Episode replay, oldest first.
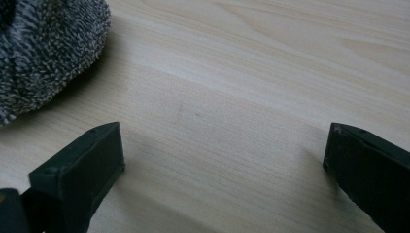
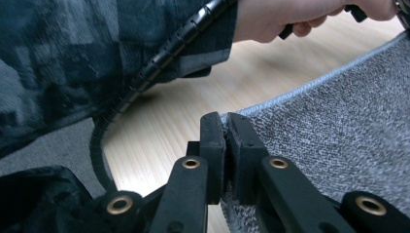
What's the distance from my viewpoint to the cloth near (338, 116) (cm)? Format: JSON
{"value_cm": 16.9}
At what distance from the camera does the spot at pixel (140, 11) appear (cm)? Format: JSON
{"value_cm": 13.9}
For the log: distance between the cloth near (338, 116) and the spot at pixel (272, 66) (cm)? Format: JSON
{"value_cm": 10.0}
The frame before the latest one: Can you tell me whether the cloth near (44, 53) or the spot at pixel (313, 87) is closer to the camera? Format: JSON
{"value": "cloth near (44, 53)"}
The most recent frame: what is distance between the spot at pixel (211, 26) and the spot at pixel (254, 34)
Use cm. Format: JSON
{"value_cm": 5.4}
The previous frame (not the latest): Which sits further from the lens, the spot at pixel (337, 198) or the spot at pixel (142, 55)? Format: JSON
{"value": "spot at pixel (142, 55)"}
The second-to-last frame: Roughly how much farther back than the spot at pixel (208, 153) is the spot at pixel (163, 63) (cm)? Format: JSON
{"value_cm": 2.5}
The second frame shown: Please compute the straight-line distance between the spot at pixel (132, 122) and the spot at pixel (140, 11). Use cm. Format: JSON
{"value_cm": 10.6}
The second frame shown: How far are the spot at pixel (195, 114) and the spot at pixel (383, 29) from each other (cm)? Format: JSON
{"value_cm": 27.4}
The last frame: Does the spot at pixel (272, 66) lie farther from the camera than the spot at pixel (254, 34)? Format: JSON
{"value": true}
